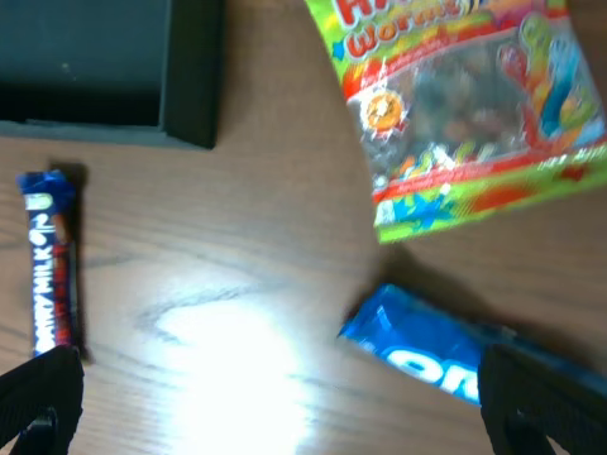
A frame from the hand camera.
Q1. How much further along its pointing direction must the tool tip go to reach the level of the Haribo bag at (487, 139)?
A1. approximately 15.6 centimetres

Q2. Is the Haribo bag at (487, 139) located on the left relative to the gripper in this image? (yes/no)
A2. no

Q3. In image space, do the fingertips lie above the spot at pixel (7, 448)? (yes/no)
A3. yes

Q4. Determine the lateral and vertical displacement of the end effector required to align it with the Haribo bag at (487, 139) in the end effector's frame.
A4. 11.8 centimetres to the right, then 2.0 centimetres up

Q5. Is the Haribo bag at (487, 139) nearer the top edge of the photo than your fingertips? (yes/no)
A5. yes

